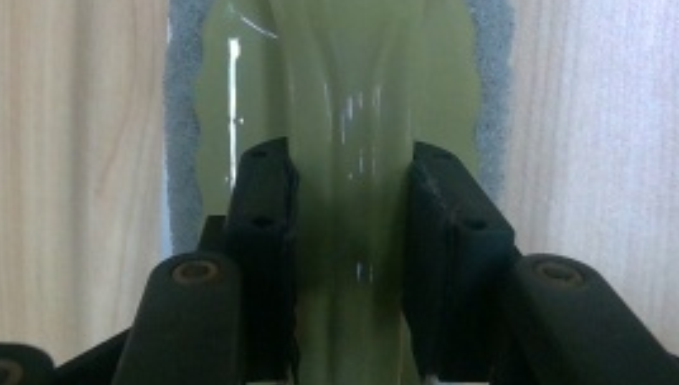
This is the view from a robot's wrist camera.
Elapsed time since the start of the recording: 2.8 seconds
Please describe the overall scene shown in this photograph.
A black two-fingered gripper is positioned on either side of a glossy, translucent greenish object. Behind the object is a yellow-green area with a wavy outline and a speckled grey border. Pale wood-grained surfaces are visible on both sides.
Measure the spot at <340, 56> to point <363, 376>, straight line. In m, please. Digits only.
0.056
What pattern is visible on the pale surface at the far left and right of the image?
Wood grain
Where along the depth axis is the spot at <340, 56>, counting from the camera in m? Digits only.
0.093
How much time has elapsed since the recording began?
2.8 seconds
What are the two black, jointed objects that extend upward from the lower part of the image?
Gripper fingers
